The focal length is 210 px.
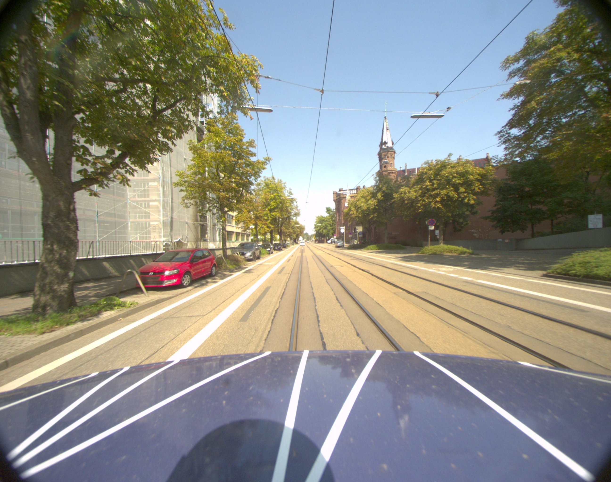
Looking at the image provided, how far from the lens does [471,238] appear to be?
35916 millimetres

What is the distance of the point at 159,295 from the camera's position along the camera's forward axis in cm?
752

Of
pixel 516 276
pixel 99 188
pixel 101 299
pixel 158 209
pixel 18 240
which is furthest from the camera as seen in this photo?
pixel 158 209

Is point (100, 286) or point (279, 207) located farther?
point (279, 207)

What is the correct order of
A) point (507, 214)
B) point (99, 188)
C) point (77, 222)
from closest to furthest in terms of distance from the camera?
point (99, 188) < point (77, 222) < point (507, 214)

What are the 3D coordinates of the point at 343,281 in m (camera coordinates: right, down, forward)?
(1.44, 1.50, 8.46)

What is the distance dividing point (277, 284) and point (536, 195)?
3442cm

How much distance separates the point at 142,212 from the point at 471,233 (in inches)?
1830

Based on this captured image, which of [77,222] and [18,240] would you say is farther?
[77,222]

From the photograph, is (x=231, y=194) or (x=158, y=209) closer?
(x=231, y=194)

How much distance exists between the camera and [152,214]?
21800 millimetres

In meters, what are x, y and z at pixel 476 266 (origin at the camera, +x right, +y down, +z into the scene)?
(9.13, 1.23, 11.53)

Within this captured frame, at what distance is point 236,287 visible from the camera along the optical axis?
26.9 feet

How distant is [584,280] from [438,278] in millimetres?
3813

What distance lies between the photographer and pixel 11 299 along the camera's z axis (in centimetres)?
668

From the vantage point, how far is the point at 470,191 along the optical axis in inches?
661

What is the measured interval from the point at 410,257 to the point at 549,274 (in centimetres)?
1035

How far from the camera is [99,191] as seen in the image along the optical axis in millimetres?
5262

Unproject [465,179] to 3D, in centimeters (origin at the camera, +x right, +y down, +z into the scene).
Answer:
(1359, -543, 1838)

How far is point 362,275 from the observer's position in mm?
9554

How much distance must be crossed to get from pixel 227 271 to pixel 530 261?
17100 millimetres

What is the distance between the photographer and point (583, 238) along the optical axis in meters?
19.7

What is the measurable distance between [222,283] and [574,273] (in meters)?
12.5
